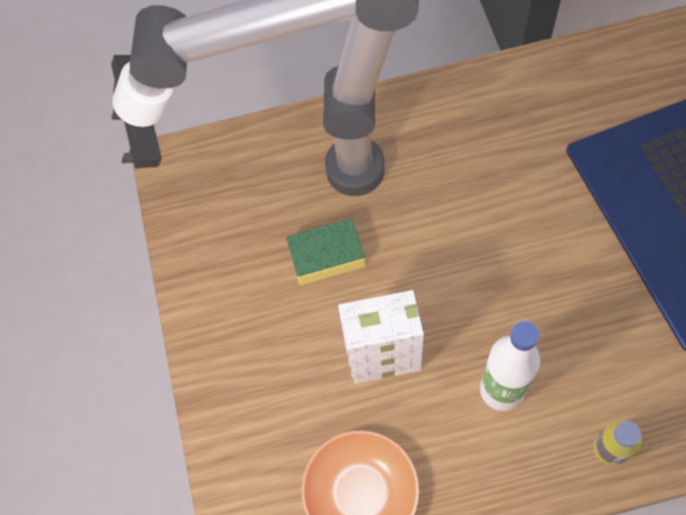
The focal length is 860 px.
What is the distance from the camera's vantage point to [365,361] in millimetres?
1106

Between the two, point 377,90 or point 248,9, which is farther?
point 377,90

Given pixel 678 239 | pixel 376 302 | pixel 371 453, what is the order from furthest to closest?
1. pixel 678 239
2. pixel 371 453
3. pixel 376 302

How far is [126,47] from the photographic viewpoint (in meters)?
2.471

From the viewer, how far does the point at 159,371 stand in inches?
81.58

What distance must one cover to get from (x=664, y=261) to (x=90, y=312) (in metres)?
1.428

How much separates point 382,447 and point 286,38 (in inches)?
62.73

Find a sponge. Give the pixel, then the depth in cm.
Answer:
(326, 251), 122.9 cm

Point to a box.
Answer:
[382, 336]

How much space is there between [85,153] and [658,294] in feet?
5.370

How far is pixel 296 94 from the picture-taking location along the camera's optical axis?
2371 mm

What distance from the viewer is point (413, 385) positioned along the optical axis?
1.181 meters

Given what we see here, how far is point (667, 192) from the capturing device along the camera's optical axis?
4.145ft

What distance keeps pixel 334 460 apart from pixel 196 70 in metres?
1.563

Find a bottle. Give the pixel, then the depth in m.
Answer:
(617, 443), 1.055 m

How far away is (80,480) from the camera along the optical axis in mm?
1978

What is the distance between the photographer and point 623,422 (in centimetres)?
105.3

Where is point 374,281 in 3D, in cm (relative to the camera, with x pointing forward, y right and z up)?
(124.7, 4.6, -3.5)

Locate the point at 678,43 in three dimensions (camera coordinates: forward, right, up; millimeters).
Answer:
(1382, 536, 341)

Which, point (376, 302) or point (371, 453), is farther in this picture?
point (371, 453)

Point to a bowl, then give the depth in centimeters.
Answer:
[360, 481], 112.9 centimeters
